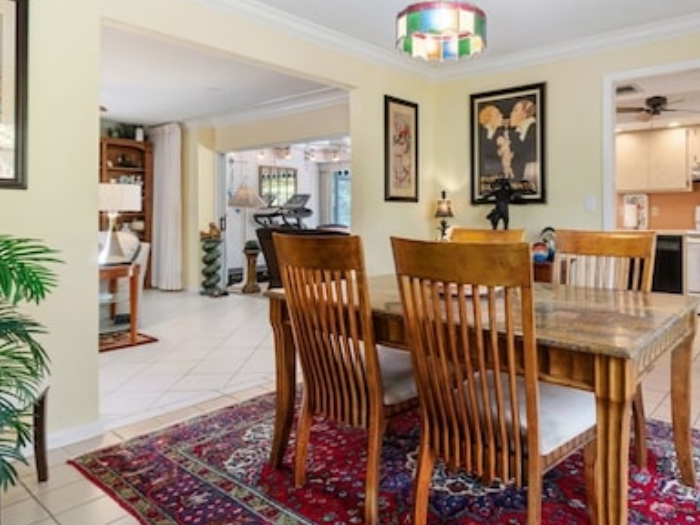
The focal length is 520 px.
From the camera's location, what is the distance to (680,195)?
5.42 metres

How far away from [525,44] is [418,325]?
2965mm

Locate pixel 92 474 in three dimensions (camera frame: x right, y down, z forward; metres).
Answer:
(-1.00, 0.83, 2.34)

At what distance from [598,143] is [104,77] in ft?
14.4

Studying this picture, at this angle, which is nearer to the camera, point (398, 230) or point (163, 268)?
point (398, 230)

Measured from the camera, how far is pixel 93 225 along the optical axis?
107 inches

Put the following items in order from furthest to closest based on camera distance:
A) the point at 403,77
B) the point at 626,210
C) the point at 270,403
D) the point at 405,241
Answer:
1. the point at 626,210
2. the point at 403,77
3. the point at 270,403
4. the point at 405,241

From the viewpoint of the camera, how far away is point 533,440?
1334mm

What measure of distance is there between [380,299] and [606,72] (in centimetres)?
272

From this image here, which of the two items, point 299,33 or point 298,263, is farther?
point 299,33

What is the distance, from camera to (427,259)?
1.40 m

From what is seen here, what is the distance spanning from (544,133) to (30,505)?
3608mm

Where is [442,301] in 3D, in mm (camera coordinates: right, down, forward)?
(274, 111, 1483)

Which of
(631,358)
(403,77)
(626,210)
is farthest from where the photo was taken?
(626,210)

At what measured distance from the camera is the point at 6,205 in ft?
8.06

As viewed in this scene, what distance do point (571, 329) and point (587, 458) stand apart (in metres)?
0.45

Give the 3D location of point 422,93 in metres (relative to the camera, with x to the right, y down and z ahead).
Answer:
(0.64, -1.48, 4.36)

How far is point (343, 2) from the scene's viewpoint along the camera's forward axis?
3.02 metres

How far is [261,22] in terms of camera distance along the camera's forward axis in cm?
323

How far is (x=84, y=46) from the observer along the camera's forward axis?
8.53 feet

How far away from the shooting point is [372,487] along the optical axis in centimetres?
177

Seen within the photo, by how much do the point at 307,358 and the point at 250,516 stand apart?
0.55 m
